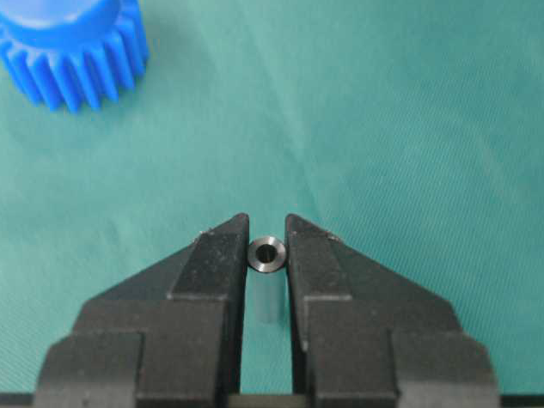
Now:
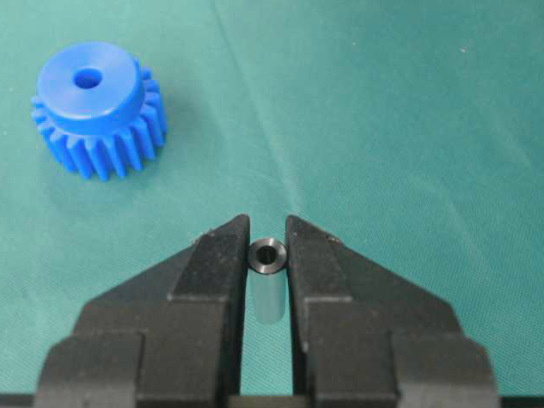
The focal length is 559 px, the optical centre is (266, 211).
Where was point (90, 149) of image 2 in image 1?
[55, 68]
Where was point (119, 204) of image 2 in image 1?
[91, 138]
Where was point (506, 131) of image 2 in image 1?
[543, 57]
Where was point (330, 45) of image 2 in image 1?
out of view
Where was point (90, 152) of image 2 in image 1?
[55, 72]
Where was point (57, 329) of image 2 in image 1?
[15, 281]
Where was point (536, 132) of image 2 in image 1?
out of view
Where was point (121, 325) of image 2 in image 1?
on the gripper
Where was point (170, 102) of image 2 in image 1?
[152, 26]
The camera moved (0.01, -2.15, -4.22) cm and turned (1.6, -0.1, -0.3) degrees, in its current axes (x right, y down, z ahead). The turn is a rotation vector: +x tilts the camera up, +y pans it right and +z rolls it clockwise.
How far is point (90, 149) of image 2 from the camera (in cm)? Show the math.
Match in image 1: (55, 68)
Lens distortion: small
With the camera's turn undone = (55, 68) rotated by (-1.6, 0.1, 0.3) degrees = (58, 84)
Parallax in y = 84 − 149 = -65 px
Pixels from centre = 84 − 211 = -127 px
Depth = (focal length × move down − pixels from centre × move ahead) / parallax = (559 × (-2.15) − (-127) × (-4.22)) / (-65) = (-1201.85 − 535.94) / (-65) = -1737.79 / (-65) = 26.7 cm
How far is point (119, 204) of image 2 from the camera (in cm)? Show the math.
Match in image 1: (91, 138)
Lens distortion: small
With the camera's turn undone = (91, 138) rotated by (-1.6, 0.1, 0.3) degrees = (93, 153)
Parallax in y = 153 − 204 = -51 px
Pixels from centre = 153 − 211 = -58 px
Depth = (focal length × move down − pixels from centre × move ahead) / parallax = (559 × (-2.15) − (-58) × (-4.22)) / (-51) = (-1201.85 − 244.76) / (-51) = -1446.61 / (-51) = 28.4 cm
